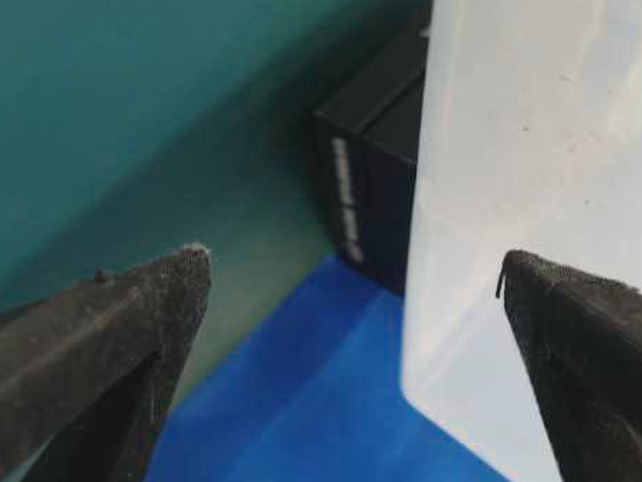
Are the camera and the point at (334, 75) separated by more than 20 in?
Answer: No
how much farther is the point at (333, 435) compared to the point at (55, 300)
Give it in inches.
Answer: 8.4
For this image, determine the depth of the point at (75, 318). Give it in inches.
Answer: 4.7
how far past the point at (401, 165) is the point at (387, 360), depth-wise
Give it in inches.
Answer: 2.5
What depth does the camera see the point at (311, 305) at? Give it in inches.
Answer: 14.9
